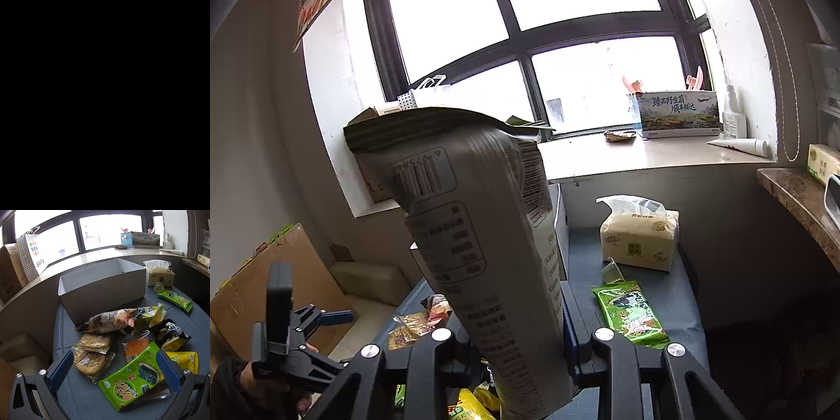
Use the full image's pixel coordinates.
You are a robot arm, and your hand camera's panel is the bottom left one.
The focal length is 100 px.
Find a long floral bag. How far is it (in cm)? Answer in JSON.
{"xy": [107, 320], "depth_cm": 21.8}
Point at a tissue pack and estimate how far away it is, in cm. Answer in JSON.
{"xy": [160, 274], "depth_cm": 37.9}
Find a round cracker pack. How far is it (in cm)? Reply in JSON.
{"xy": [88, 363], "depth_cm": 20.6}
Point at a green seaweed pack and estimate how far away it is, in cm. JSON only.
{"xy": [133, 379], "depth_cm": 16.4}
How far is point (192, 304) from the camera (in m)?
0.310
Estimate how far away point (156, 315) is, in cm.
23.2
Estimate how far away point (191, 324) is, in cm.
26.3
